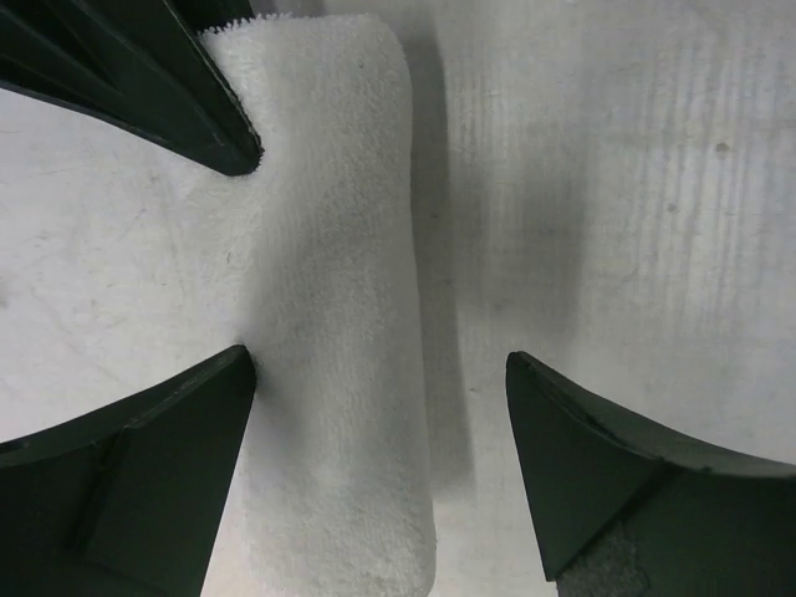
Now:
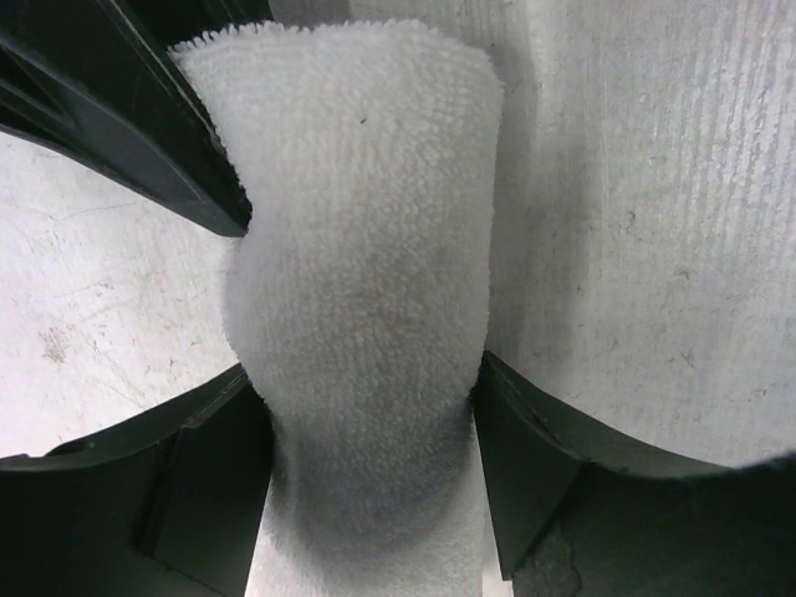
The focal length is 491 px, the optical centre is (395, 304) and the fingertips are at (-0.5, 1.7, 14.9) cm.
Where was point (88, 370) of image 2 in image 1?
[27, 314]
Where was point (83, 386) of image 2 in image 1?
[23, 329]
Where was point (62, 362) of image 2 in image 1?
[6, 308]
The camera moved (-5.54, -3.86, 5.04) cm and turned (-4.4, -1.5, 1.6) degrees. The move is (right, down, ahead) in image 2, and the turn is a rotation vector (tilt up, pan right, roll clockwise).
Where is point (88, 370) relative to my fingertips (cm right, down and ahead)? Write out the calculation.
Match in image 1: (27, 314)
Lens distortion: small
Corrected for the turn = (27, 314) rotated by (4.4, 1.5, -1.6) degrees = (46, 286)
Disparity in y = 286 - 370 = -84 px
Pixels from centre = 286 - 304 = -18 px
Depth = (focal length * move down - pixels from centre * move ahead) / disparity = (491 * (-3.86) - (-18) * 5.04) / (-84) = (-1895.26 - (-90.72)) / (-84) = -1804.54 / (-84) = 21.5 cm
Right of the camera ≈ -13.6 cm
Down from the camera ≈ 2.9 cm
From the fingertips = (right, down, depth) - fingertips = (-13.6, 2.9, 21.5) - (-0.5, 1.7, 14.9) = (-13.1, 1.2, 6.6) cm
If I closed now, would that point be between the fingertips? no
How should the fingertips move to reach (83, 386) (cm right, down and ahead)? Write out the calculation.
Match in image 1: (23, 329)
Lens distortion: small
Corrected for the turn = (23, 329) rotated by (4.4, 1.5, -1.6) degrees = (44, 301)
Disparity in y = 301 - 386 = -85 px
Pixels from centre = 301 - 304 = -3 px
Depth = (focal length * move down - pixels from centre * move ahead) / disparity = (491 * (-3.86) - (-3) * 5.04) / (-85) = (-1895.26 - (-15.12)) / (-85) = -1880.14 / (-85) = 22.1 cm
Right of the camera ≈ -14.2 cm
Down from the camera ≈ 3.7 cm
From the fingertips = (right, down, depth) - fingertips = (-14.2, 3.7, 22.1) - (-0.5, 1.7, 14.9) = (-13.7, 2.0, 7.2) cm
If I closed now, would that point be between the fingertips? no
